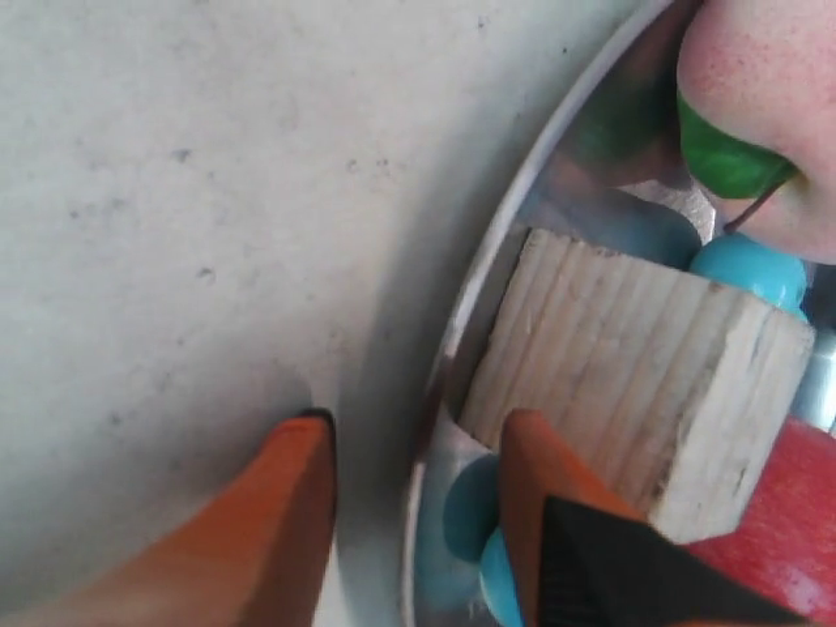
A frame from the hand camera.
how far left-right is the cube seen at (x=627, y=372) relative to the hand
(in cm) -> 3.9 to the right
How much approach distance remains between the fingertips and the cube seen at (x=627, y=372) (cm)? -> 0.9
